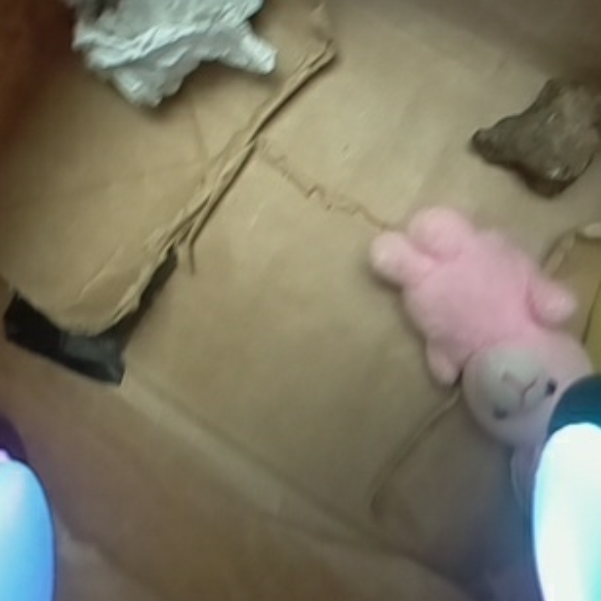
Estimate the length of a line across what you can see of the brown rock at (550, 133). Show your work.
True size ≈ 2.7 cm
Edge pixels: (528, 104), (581, 174)
Apparent size = sqrt((581 - 528)^2 + (174 - 104)^2) = 88 px
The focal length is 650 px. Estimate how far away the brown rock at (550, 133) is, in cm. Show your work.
Depth = focal length * true size / apparent size = 650 * 2.7 / 88 = 19.9 cm
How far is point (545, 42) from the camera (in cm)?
21.2
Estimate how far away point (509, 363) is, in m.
0.176
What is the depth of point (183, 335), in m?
0.234
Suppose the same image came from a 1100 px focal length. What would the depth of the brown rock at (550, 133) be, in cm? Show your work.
Depth = focal length * true size / apparent size = 1100 * 2.7 / 88 = 33.8 cm
